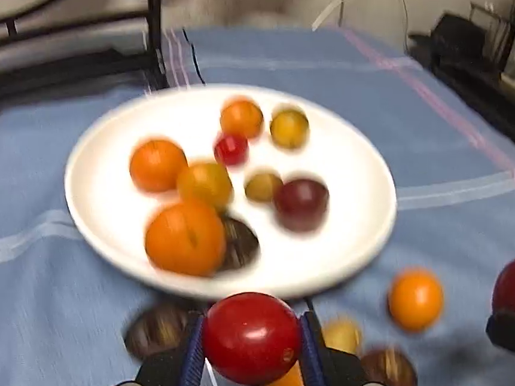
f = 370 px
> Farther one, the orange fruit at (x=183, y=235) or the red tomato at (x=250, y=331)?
the orange fruit
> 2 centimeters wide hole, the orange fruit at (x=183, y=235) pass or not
no
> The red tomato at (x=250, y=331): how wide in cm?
3.0 centimeters
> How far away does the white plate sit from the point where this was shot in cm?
26.0 centimeters
